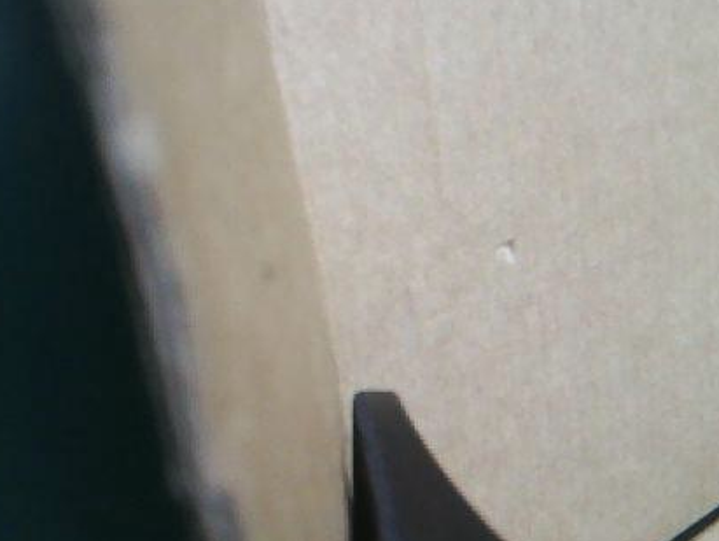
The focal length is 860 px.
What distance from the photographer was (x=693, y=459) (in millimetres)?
238

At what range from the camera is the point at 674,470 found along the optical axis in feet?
0.776

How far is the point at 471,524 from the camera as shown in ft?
0.277

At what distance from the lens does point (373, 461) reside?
9.6 cm

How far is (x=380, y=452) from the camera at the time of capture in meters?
0.098

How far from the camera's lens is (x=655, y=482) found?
0.235m
